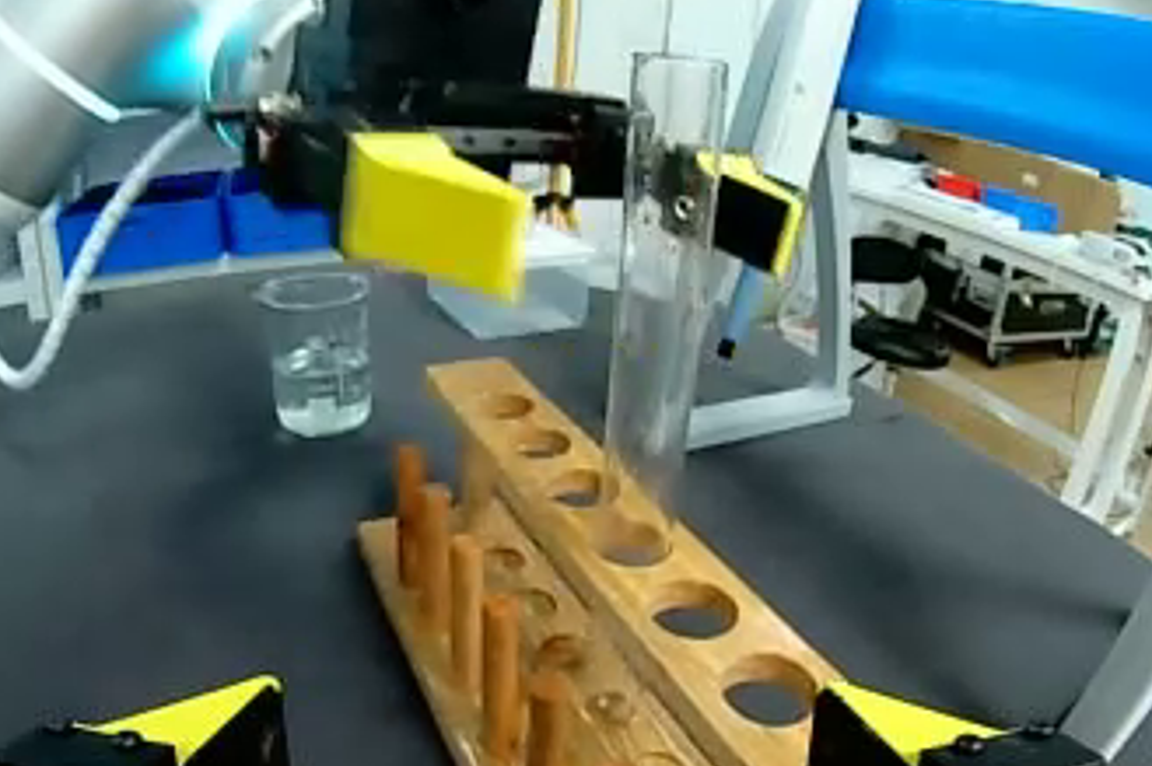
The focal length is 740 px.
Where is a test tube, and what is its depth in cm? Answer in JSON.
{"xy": [667, 278], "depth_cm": 16.2}
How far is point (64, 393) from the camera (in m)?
0.454
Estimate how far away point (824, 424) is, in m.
0.467
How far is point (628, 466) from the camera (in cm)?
19.0
